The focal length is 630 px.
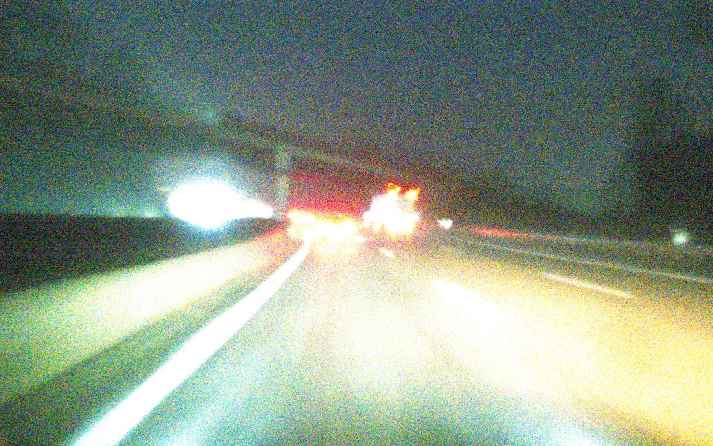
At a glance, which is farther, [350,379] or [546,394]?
[350,379]

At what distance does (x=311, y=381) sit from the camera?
20.2 ft

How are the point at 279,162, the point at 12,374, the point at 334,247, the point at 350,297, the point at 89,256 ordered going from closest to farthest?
the point at 12,374 → the point at 89,256 → the point at 350,297 → the point at 334,247 → the point at 279,162

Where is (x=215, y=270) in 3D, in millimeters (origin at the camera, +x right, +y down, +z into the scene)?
(-3187, 1021, 14427)

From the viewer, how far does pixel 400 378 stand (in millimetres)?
6353

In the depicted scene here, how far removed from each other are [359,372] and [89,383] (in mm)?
2637

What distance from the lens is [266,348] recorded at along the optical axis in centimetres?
759

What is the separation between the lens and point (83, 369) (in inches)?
261

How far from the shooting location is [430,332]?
8712 millimetres

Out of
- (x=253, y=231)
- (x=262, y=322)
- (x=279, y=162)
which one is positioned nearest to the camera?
(x=262, y=322)

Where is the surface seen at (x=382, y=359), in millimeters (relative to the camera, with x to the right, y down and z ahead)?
(285, 1446, 7061)

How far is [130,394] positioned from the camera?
5530 mm

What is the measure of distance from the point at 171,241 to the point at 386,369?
24.9 ft

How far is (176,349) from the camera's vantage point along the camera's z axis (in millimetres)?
7479

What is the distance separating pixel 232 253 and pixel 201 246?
2333 millimetres

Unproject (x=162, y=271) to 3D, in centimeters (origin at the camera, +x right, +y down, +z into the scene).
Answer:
(-314, 74, 1032)

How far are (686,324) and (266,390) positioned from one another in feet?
22.7

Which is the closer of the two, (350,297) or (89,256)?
(89,256)

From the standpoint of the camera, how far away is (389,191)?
66.8 metres

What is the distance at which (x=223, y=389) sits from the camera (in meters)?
5.94

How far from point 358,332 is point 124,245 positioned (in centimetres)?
432

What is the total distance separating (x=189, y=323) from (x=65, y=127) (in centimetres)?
3073
